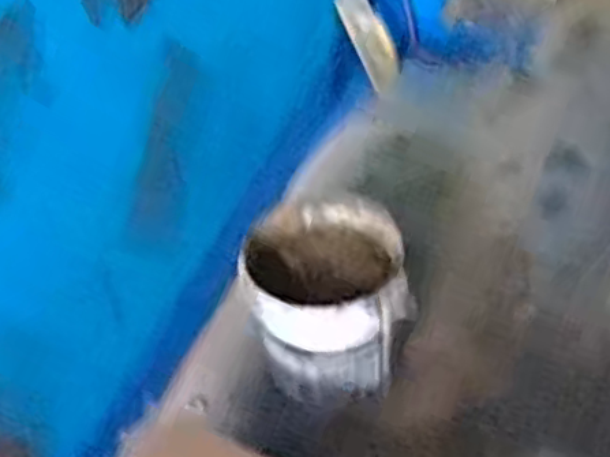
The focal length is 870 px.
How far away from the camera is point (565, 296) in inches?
78.90

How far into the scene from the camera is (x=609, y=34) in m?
2.701

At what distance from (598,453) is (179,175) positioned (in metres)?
0.960

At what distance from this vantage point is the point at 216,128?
173.2 cm

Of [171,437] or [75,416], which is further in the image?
[75,416]

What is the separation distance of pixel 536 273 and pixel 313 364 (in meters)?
0.750

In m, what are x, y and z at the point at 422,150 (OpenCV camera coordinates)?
(0.319, -0.209, 2.376)

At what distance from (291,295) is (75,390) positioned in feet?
1.334

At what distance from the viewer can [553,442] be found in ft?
5.578

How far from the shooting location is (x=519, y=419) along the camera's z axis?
1765mm

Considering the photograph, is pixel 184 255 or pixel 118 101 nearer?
pixel 118 101

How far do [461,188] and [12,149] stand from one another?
1.366 meters

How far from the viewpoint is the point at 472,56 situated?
8.484ft

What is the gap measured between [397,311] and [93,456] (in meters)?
0.596

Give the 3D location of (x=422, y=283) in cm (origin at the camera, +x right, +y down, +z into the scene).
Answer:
(29.8, 13.9, 219.5)

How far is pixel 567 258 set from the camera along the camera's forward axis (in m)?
2.041

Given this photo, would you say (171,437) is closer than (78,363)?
Yes

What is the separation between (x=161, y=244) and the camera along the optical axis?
5.258 ft

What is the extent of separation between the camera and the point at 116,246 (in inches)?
58.15

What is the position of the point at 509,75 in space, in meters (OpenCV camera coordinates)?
(0.599, -0.444, 2.569)

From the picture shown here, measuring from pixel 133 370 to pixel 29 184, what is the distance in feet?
1.571

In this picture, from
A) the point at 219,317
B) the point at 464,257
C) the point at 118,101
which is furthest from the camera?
the point at 464,257

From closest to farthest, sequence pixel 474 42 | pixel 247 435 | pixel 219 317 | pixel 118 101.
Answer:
pixel 118 101 → pixel 247 435 → pixel 219 317 → pixel 474 42
